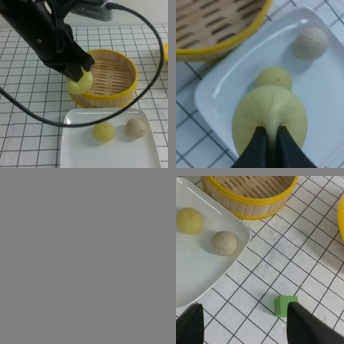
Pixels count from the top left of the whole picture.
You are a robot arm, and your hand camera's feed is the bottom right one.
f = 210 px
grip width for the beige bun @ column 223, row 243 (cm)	5
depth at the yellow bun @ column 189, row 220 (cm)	42
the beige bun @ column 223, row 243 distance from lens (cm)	41
